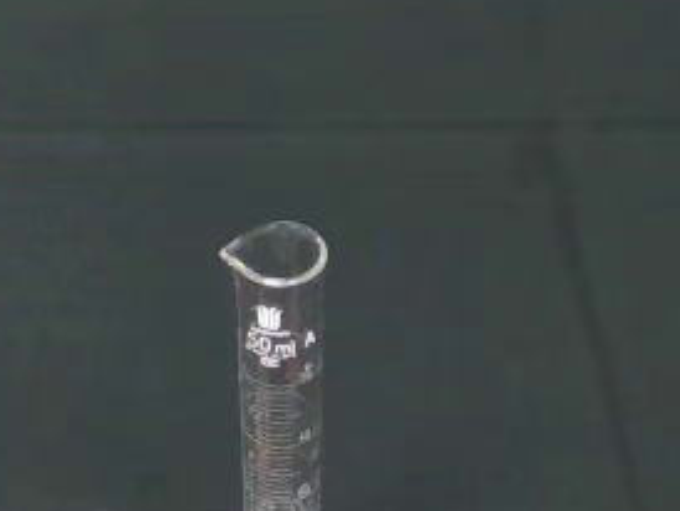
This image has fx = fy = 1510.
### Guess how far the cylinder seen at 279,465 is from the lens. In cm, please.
48

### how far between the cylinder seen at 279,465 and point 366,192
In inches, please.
11

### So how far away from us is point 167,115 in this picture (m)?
0.80

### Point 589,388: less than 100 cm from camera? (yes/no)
Yes

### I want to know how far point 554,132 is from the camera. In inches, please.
31

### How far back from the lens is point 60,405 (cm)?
65

